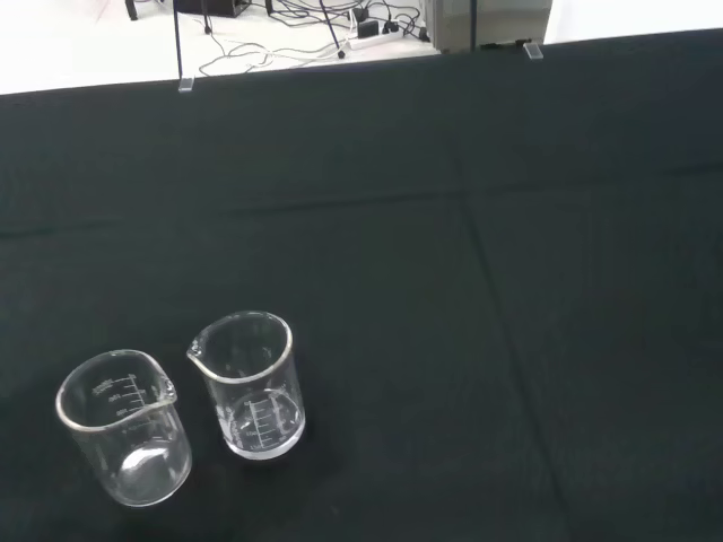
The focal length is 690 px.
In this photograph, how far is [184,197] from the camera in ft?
2.55

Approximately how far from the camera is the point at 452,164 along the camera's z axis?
2.619ft

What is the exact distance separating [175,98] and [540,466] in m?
0.70

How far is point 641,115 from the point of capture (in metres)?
0.85

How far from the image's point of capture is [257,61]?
2.75 metres

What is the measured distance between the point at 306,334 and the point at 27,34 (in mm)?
2999

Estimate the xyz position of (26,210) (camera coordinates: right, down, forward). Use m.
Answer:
(-0.376, -0.069, 0.774)

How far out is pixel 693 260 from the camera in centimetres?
65.4

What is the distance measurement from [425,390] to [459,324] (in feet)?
0.26

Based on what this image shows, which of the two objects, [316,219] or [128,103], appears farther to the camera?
[128,103]

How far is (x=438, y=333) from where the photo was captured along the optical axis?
1.974 feet

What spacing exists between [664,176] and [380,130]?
0.33 m

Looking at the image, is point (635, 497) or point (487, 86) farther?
point (487, 86)

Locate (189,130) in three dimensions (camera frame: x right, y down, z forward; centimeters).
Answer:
(-22.4, -18.2, 88.5)

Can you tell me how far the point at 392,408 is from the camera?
54.6 centimetres

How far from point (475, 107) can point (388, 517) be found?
0.58 metres

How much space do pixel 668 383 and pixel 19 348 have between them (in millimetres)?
550

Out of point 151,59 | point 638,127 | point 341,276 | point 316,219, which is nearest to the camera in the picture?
point 341,276

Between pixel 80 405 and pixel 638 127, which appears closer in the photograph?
pixel 80 405

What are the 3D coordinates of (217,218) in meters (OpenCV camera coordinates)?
(-0.159, -0.058, 0.744)

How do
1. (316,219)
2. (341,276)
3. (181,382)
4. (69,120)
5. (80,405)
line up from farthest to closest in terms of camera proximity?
(69,120) > (316,219) > (341,276) > (181,382) > (80,405)

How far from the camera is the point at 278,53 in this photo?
279.4 centimetres

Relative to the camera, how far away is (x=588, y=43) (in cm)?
100.7
